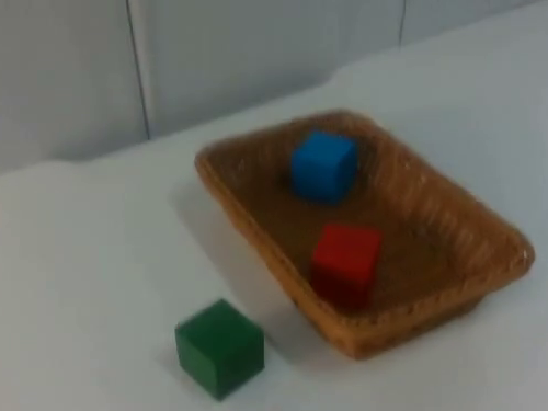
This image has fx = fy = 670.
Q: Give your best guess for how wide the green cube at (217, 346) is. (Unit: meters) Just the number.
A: 0.068
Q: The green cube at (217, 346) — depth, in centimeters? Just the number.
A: 49.7
